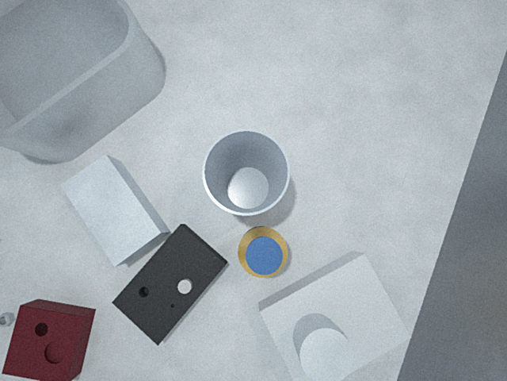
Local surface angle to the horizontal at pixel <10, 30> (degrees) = 0
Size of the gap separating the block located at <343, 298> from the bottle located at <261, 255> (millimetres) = 31
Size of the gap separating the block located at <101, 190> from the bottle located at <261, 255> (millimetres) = 82
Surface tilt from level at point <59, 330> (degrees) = 0
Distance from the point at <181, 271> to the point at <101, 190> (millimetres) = 119
